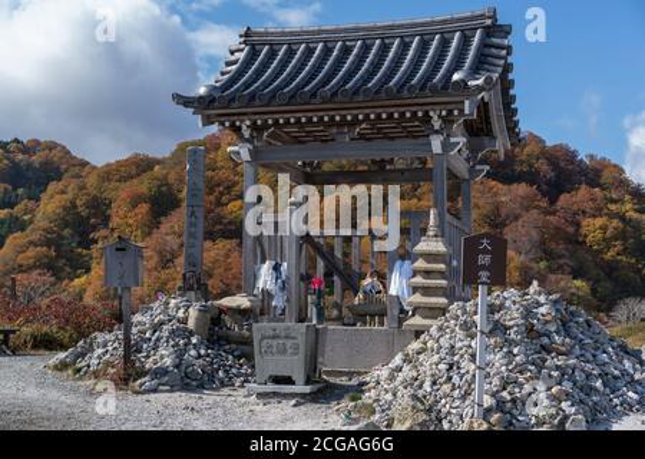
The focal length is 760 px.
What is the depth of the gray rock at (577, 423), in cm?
727.3
